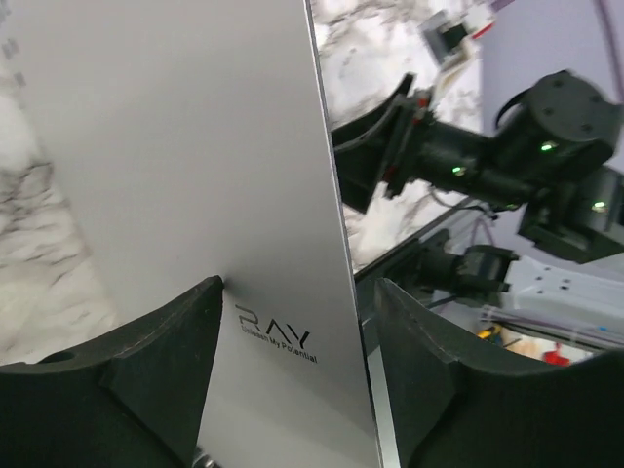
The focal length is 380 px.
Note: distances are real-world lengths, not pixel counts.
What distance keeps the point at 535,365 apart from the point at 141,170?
161 millimetres

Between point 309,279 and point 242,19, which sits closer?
point 242,19

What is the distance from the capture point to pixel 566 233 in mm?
317

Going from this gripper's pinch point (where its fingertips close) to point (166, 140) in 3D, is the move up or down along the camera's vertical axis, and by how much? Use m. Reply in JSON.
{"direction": "up", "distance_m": 0.056}

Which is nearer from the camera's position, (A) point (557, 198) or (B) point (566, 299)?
(A) point (557, 198)

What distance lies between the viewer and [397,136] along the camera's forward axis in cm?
29.2

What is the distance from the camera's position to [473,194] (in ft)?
1.131

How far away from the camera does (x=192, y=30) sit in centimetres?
11.3

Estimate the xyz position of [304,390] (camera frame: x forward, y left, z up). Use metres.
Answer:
(0.151, 0.004, -0.060)

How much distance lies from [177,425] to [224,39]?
107 mm

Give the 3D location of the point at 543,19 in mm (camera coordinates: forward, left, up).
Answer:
(635, -384, 368)

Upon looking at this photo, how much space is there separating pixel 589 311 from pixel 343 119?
371 mm

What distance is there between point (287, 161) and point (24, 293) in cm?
24.5

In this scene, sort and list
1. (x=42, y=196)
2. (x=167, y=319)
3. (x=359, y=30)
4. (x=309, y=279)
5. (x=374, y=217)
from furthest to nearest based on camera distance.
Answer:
1. (x=374, y=217)
2. (x=359, y=30)
3. (x=42, y=196)
4. (x=309, y=279)
5. (x=167, y=319)

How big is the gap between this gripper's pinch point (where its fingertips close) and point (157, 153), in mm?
78

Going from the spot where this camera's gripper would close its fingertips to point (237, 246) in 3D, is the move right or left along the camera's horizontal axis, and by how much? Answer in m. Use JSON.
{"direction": "left", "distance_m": 0.022}

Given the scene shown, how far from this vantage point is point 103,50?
15.2 cm

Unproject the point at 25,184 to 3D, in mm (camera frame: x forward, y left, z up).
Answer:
(246, 189, 35)

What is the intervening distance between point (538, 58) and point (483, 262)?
1.317 feet

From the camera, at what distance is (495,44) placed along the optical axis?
691mm

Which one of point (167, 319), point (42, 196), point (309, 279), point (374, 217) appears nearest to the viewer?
point (167, 319)

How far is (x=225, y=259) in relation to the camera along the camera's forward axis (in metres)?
0.147

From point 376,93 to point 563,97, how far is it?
265mm

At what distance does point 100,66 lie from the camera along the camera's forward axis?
158 mm

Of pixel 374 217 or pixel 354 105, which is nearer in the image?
pixel 354 105

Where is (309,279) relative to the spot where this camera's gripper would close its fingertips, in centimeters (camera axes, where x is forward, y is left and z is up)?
(-2.6, -0.5, 0.6)

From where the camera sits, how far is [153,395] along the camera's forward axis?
8.6cm
